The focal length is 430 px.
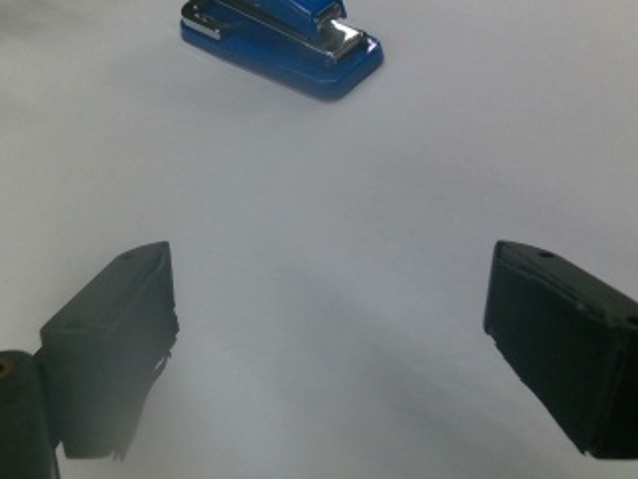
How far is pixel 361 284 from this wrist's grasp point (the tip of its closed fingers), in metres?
0.056

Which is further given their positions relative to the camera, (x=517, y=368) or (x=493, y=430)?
(x=493, y=430)

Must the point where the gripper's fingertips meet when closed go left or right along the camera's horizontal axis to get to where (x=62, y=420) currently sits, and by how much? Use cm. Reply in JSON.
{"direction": "left", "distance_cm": 3.9}

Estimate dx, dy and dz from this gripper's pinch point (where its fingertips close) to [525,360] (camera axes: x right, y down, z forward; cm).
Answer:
(3.9, 1.7, -2.4)

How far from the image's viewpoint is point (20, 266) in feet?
0.609

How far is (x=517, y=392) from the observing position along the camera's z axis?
0.459 feet

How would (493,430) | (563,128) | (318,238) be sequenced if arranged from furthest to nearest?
(563,128)
(318,238)
(493,430)

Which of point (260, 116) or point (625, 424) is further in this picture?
point (260, 116)

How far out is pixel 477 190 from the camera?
185 millimetres

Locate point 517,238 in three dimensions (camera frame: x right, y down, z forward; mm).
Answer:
(76, 0, 171)

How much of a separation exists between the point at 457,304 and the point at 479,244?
28 mm

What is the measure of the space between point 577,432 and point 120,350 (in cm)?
7.8

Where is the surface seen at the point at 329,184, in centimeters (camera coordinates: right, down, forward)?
(0.5, -2.5, 19.5)

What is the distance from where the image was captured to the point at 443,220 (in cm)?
17.9

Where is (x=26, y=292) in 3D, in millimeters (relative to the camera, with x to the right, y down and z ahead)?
(-126, 23, 178)

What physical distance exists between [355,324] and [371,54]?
148 millimetres

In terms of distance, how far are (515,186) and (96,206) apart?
189 mm

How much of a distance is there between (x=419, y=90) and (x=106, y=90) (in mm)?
183

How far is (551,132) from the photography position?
199 millimetres

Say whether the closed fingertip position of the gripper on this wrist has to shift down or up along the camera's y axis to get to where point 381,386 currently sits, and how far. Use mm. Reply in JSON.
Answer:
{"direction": "down", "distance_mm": 42}

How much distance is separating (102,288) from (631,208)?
0.187 m

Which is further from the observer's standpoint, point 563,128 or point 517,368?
point 563,128

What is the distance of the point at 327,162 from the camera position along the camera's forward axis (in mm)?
203

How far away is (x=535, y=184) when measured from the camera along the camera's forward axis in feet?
0.605

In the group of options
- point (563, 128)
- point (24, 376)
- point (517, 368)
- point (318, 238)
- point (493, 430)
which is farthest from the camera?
point (563, 128)

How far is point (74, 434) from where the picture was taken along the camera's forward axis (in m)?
0.062

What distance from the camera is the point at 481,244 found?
17.1 cm
